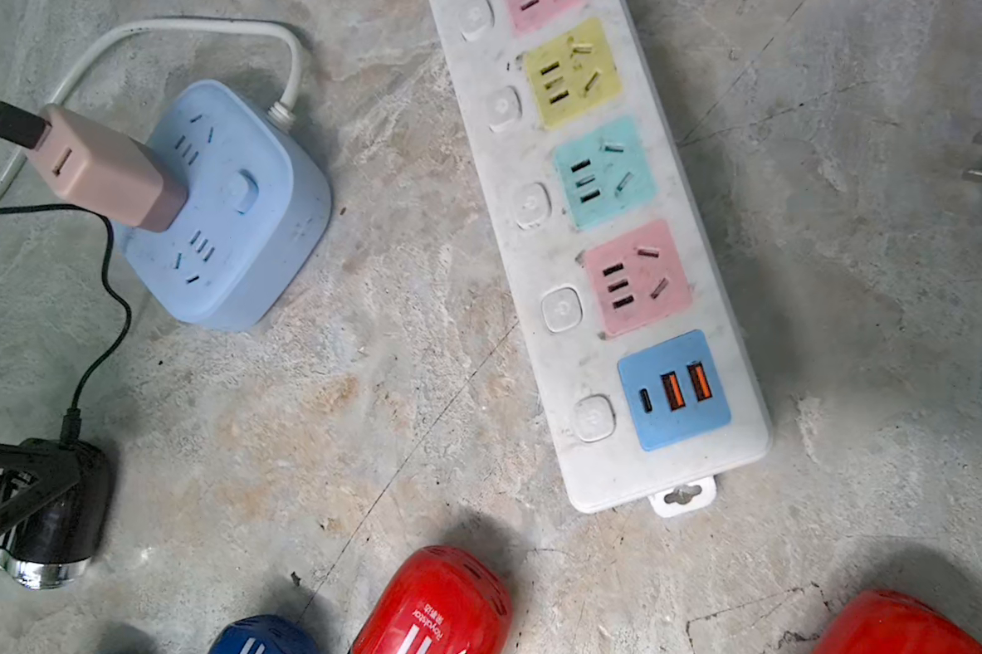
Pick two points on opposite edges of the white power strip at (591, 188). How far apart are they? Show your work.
True size: about 7.6 cm
Opposite edges: (491, 218), (679, 162)
Apparent size = sqrt((679 - 491)^2 + (218 - 162)^2) = 196 px
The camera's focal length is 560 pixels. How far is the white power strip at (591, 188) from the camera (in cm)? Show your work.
Distance from the camera = focal length * true size / apparent size = 560 * 7.6 / 196 = 21.7 cm
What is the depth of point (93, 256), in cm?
33.2
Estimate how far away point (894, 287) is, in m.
0.215
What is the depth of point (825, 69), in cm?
22.9
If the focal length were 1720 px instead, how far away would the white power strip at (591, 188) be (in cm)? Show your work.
Distance from the camera = focal length * true size / apparent size = 1720 * 7.6 / 196 = 66.7 cm
